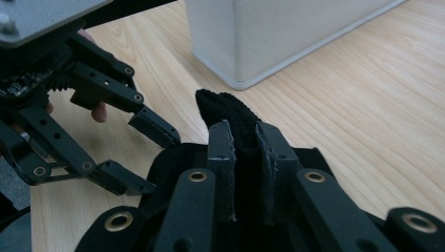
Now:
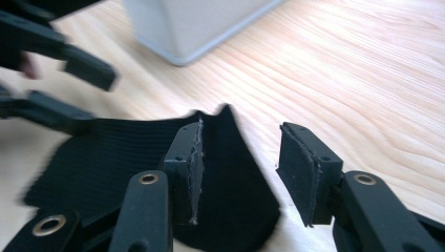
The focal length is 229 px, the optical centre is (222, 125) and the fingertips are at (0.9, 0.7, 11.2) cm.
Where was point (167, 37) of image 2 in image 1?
[232, 62]
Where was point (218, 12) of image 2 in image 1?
[285, 43]
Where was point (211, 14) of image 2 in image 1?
[278, 44]
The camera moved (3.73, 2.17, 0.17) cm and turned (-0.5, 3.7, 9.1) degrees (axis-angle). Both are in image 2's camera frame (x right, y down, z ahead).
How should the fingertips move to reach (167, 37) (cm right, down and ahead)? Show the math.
Match in image 1: (232, 62)
Lens distortion: small
With the camera's turn undone = (232, 62) rotated by (0.5, -3.7, -9.1) degrees = (207, 60)
Shift in x = 207 - 167 = 40 px
Pixels from centre = 207 - 222 = -15 px
Depth = (focal length * move right - pixels from centre * move ahead) / shift = (229 * 3.73 - (-15) * 0.17) / 40 = (854.17 - (-2.55)) / 40 = 856.72 / 40 = 21.4 cm
Right of the camera = (x - centre x) * depth / focal length = (167 - 222) * 21.4 / 229 = -5.1 cm
Down from the camera = (y - centre y) * depth / focal length = (37 - 125) * 21.4 / 229 = -8.2 cm
Offset = (right, down, depth) - fingertips = (-5.1, -8.2, 21.4) - (0.9, 0.7, 11.2) = (-6.0, -8.9, 10.2) cm
Between the fingers? no
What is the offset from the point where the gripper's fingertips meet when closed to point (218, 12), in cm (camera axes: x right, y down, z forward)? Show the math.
Match in image 1: (285, 43)
Lens distortion: small
With the camera's turn undone = (285, 43) rotated by (0.5, -3.7, -9.1) degrees = (256, 34)
Shift in x = 256 - 218 = 38 px
Pixels from centre = 256 - 222 = 34 px
Depth = (focal length * move right - pixels from centre * move ahead) / shift = (229 * 3.73 - 34 * 0.17) / 38 = (854.17 - 5.78) / 38 = 848.39 / 38 = 22.3 cm
Right of the camera: about -0.3 cm
Down from the camera: about -11.2 cm
Offset = (right, down, depth) - fingertips = (-0.3, -11.2, 22.3) - (0.9, 0.7, 11.2) = (-1.2, -11.9, 11.1) cm
Between the fingers? no
